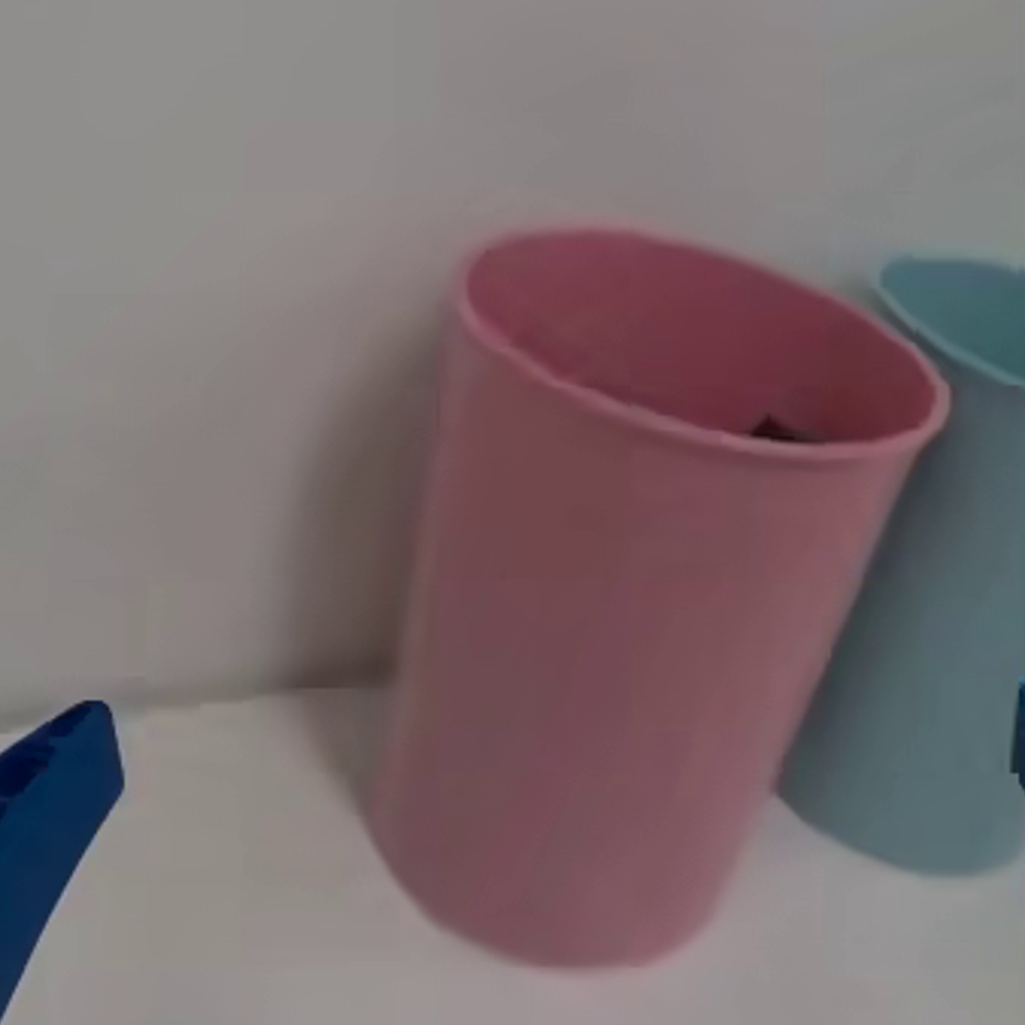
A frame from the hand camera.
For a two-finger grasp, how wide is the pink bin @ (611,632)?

The pink bin @ (611,632): about 14.3 centimeters.

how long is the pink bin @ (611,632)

Estimated 26.4 centimeters.

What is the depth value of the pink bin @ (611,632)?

Somewhere near 35.3 centimeters.

